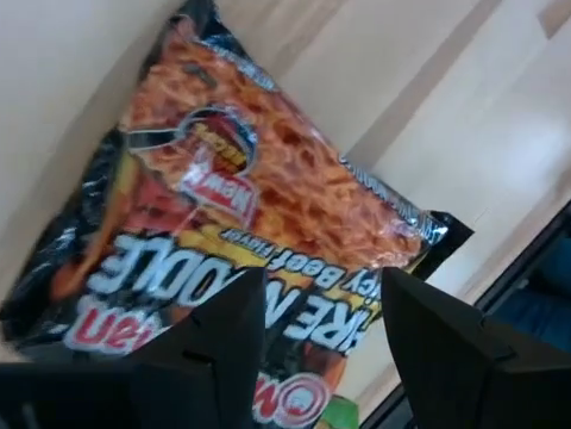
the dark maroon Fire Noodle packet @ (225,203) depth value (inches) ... 4.8
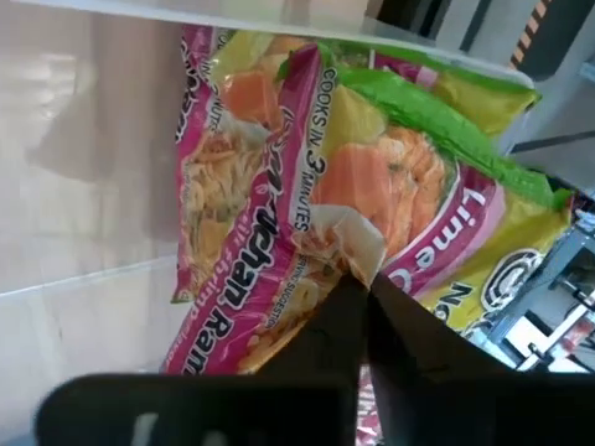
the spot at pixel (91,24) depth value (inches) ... 4.7
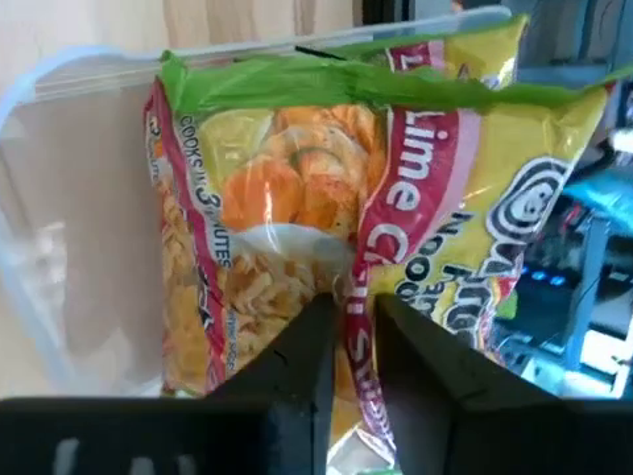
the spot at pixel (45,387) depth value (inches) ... 5.7
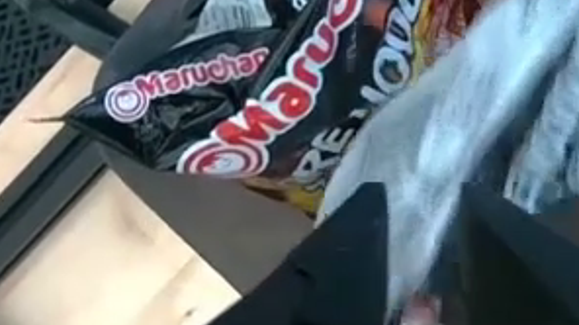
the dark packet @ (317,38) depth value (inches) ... 5.8
